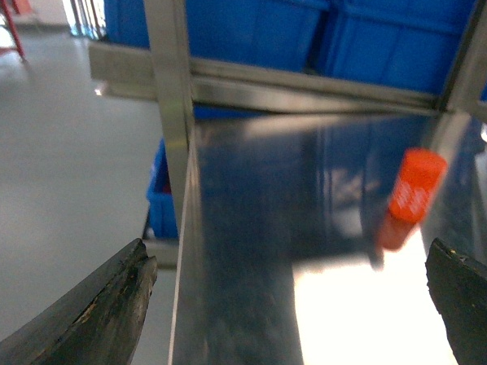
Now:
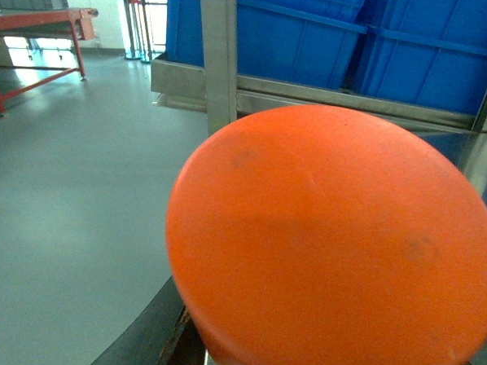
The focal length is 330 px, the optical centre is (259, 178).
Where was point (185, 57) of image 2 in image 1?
[129, 37]
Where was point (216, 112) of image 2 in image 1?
[168, 102]
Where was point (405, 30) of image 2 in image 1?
[369, 6]
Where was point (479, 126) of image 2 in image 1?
[444, 106]
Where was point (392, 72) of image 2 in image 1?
[356, 52]
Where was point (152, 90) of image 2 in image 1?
[93, 77]
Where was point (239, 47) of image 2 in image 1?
[190, 26]
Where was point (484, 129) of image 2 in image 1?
[448, 108]
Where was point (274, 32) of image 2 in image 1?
[229, 8]
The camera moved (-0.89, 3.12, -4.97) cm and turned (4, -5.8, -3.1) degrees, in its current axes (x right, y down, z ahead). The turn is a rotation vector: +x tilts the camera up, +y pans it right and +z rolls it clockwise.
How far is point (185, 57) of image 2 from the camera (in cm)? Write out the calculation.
Match in image 1: (129, 37)
Lens distortion: small
Without the rotation = (129, 37) rotated by (-4, 5.8, 3.1) degrees = (176, 62)
Disparity in x = 176 − 185 = -9 px, too small to triangulate
Estimated depth ≈ 75.9 cm
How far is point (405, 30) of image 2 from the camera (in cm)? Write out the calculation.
Match in image 1: (369, 6)
Lens distortion: small
Without the rotation = (369, 6) rotated by (-4, 5.8, 3.1) degrees = (412, 35)
Disparity in x = 412 − 405 = 7 px, too small to triangulate
Estimated depth ≈ 71.0 cm
